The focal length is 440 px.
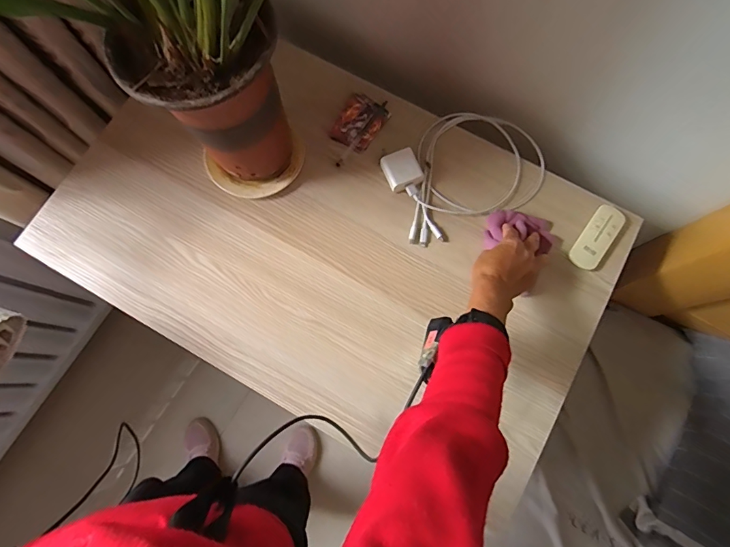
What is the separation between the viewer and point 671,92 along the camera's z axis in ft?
2.033

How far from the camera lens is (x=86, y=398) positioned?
1.567m

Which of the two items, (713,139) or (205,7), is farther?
(713,139)

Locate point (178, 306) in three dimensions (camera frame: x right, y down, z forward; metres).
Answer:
(-0.265, 0.047, 0.626)

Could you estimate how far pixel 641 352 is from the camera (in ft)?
2.642

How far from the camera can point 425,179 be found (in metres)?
0.658

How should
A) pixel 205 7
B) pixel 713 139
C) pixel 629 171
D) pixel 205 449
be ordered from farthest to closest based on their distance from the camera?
1. pixel 205 449
2. pixel 629 171
3. pixel 713 139
4. pixel 205 7

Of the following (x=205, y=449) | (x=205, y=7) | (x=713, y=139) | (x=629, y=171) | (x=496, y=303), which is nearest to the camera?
(x=205, y=7)

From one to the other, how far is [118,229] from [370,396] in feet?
1.397

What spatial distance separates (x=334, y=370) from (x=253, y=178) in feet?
0.969

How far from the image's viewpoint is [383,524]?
253mm

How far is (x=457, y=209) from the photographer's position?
25.63 inches

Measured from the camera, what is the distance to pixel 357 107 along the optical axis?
26.94 inches

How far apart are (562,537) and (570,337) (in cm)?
43.0

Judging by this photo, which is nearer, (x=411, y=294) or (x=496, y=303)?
(x=496, y=303)

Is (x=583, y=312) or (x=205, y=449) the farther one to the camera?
(x=205, y=449)

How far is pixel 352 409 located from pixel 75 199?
1.654 ft

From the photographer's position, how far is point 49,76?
0.656 meters

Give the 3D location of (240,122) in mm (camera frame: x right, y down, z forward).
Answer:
(-139, -170, 491)

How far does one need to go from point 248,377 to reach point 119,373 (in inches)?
51.05

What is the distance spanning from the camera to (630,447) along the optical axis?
2.613 ft

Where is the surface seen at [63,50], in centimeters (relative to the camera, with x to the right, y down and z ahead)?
(-44.9, -33.3, 65.6)

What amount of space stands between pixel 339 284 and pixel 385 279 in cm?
6.8
